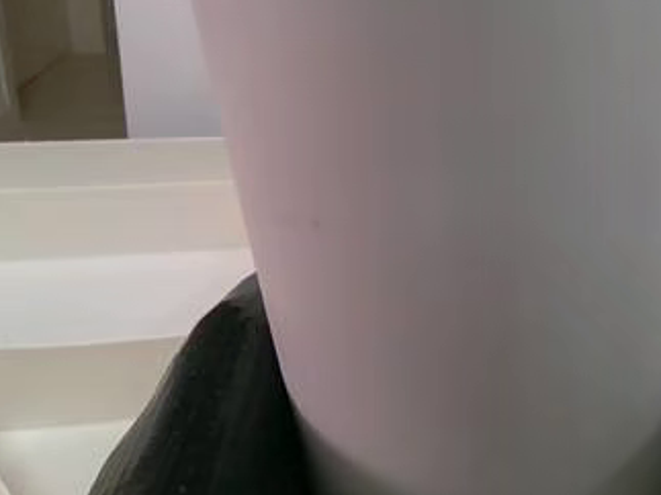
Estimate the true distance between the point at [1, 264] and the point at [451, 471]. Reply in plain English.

The direct distance between the point at [1, 264] and the point at [451, 471] works out to 302 mm.

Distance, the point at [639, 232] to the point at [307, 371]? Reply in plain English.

The direct distance between the point at [639, 232] and the point at [307, 371] works out to 27 mm.

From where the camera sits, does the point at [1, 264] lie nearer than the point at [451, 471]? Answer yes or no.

no

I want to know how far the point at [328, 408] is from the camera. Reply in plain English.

The distance between the camera and the point at [328, 408] comes out to 65 mm.

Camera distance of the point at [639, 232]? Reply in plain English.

The point at [639, 232] sits 57 mm from the camera.

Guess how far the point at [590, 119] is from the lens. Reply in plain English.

From the viewpoint of this photo, the point at [590, 119] is 53 mm away.

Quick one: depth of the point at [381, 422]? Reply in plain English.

The point at [381, 422] has a depth from the camera of 62 mm.

